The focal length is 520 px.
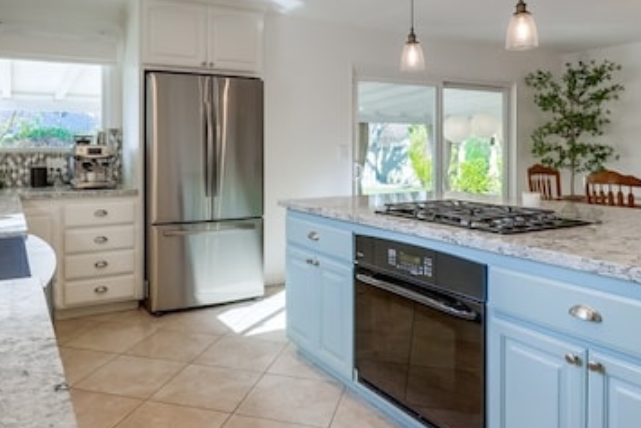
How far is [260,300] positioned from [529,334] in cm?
265

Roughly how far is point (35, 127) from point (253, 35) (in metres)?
1.89

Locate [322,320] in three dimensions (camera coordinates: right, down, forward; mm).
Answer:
(1, 524, 2715)

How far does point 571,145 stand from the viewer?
574cm

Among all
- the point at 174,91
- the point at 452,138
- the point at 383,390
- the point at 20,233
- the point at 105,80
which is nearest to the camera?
the point at 20,233

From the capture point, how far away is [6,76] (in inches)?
150

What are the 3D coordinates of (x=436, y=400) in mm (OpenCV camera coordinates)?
(425, 683, 2070)

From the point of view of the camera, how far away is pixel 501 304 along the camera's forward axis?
1.76m

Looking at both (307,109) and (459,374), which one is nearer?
(459,374)

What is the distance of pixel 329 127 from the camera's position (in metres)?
4.56

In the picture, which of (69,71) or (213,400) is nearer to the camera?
(213,400)

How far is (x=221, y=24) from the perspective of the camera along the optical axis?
12.4 feet

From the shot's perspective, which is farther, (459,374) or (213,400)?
(213,400)

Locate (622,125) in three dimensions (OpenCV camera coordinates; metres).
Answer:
(3.27, -0.99, 5.82)

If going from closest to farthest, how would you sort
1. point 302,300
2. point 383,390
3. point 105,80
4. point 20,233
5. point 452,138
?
point 20,233
point 383,390
point 302,300
point 105,80
point 452,138

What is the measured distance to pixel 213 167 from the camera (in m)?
3.73

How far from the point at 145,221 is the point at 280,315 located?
1173 millimetres

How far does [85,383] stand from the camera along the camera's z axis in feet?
8.69

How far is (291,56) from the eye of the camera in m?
4.30

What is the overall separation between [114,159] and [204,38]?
49.2 inches

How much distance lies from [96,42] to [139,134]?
1043 millimetres

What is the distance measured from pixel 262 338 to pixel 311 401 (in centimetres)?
83

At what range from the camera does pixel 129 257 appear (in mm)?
3715
